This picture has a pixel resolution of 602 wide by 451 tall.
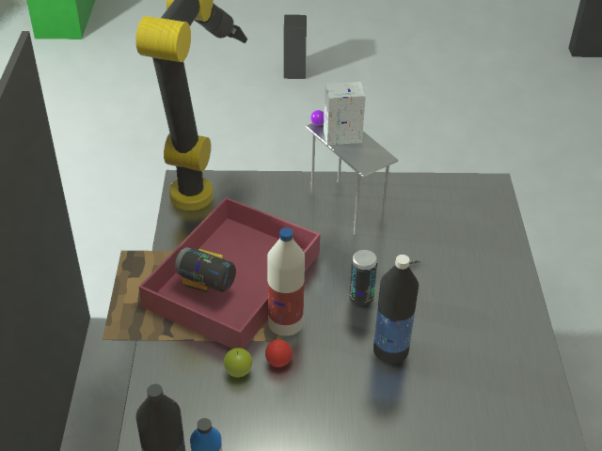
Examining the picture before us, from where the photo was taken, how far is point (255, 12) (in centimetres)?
479.4

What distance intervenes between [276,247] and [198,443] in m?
0.49

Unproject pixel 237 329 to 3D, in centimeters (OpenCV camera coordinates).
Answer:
(-15.2, 24.8, 213.3)

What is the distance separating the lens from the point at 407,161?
385.9cm

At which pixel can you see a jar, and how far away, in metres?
(363,277), 2.223 metres

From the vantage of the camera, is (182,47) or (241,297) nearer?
(182,47)

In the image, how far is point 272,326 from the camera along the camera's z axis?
7.272 feet

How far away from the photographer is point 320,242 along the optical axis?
2473 millimetres

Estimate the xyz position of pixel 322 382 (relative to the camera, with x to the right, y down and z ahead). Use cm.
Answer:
(5.0, 37.3, 211.5)

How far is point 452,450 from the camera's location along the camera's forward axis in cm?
198.3

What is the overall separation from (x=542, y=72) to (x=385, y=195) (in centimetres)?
225.0

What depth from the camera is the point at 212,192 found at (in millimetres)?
2580

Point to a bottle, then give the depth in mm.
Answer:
(286, 285), 2095 mm

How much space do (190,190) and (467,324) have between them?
0.86m

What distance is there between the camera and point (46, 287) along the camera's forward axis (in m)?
2.59

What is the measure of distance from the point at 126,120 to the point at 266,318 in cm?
205.7

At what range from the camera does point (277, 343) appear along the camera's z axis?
2.13 m

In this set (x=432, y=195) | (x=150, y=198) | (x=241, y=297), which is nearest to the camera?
(x=241, y=297)

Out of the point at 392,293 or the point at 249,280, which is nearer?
the point at 392,293
